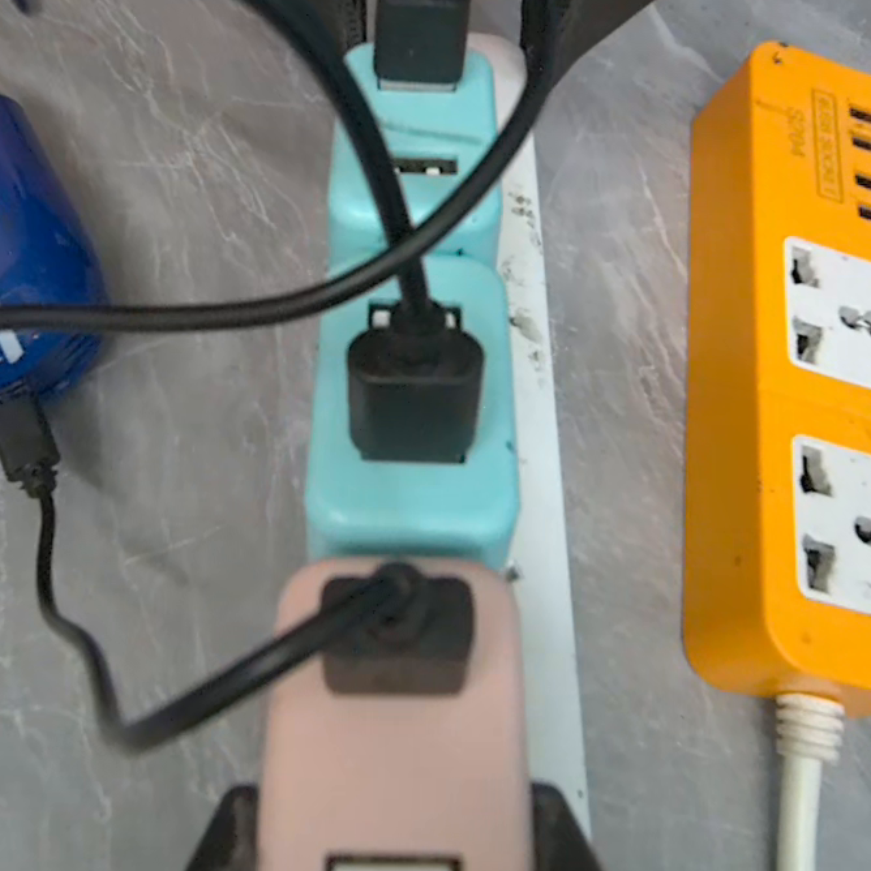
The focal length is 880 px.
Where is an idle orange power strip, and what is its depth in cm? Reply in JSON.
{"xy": [824, 597], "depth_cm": 18.1}
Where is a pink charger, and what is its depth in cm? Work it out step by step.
Position in the image: (398, 788)
Opposite edges: (260, 809), (528, 809)
Size in pixels = 528 − 260 = 268 px
Real size ≈ 2.5 cm
Distance = focal length × real size / size in pixels = 880 × 2.5 / 268 = 8.2 cm
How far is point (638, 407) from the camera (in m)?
0.224
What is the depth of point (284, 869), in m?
0.079
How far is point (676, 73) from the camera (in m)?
0.275
